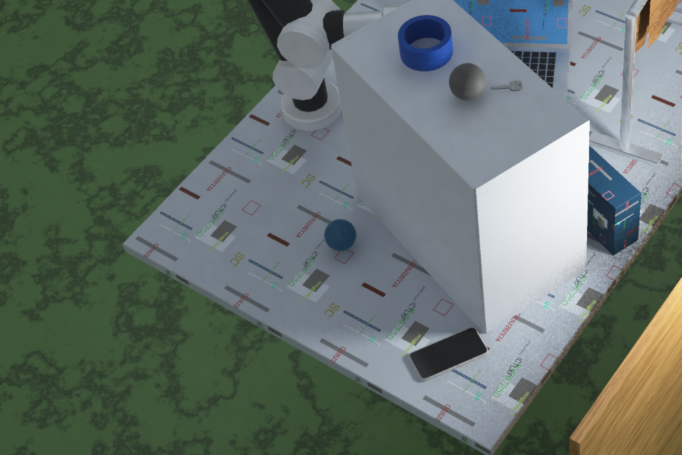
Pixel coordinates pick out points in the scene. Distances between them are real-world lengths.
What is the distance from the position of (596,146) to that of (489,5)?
0.421 meters

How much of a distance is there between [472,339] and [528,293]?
142 millimetres

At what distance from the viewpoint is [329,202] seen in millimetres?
3048

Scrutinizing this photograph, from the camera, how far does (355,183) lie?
118.81 inches

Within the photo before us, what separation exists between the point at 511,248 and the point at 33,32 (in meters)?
2.390

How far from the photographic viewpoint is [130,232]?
3.986 metres

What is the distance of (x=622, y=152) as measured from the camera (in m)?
3.024

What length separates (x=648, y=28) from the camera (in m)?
2.947

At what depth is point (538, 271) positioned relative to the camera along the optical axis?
2.758 metres

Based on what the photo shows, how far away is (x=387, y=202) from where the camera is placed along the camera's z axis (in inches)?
114.10

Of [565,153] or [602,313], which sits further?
[602,313]

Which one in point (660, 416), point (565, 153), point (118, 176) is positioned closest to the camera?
point (565, 153)

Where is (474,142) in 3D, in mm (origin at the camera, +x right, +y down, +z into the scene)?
(235, -149, 2518)

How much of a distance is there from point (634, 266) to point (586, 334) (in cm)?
24.7

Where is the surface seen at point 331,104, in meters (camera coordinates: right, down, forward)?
(-0.021, -0.273, 3.177)

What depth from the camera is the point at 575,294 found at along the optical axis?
2.827m

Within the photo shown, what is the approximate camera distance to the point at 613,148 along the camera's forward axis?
3.032 m

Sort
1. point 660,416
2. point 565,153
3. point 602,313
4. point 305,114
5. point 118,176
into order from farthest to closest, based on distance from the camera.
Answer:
point 118,176 > point 602,313 > point 305,114 > point 660,416 > point 565,153

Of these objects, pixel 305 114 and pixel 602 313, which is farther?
pixel 602 313

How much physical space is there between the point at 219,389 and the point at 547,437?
32.64 inches

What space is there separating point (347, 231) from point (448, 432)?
477 millimetres

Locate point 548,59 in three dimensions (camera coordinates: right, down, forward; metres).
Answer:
(0.465, -0.376, 3.212)

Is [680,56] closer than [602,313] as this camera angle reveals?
Yes
